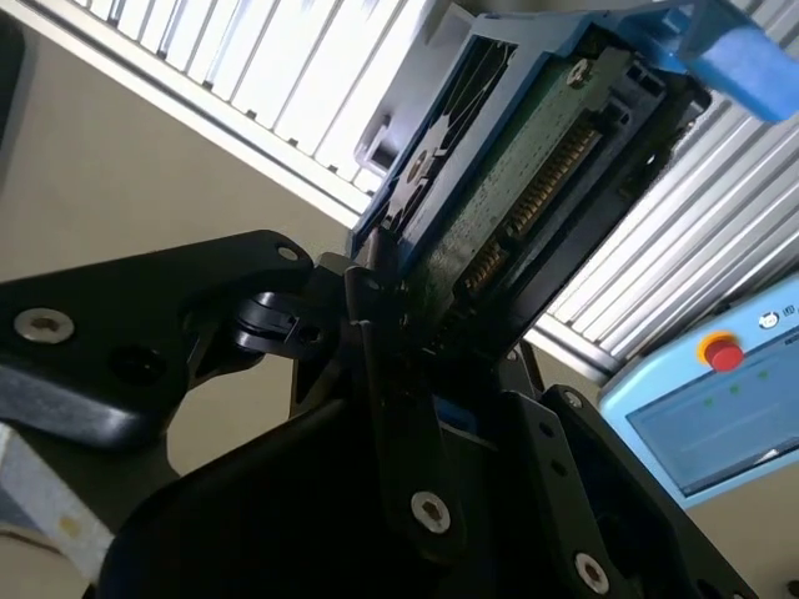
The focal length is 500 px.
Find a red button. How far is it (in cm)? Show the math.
Position in the image: (722, 355)
Edges: (711, 343), (736, 367)
Size in the image = √((736 - 711)² + (367 - 343)²) = 35 px
Physical size ≈ 3.0 cm
Distance = focal length × physical size / size in the image = 500 × 3.0 / 35 = 42.9 cm
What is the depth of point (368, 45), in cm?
39.0
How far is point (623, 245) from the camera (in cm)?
45.4
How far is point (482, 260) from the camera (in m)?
0.11
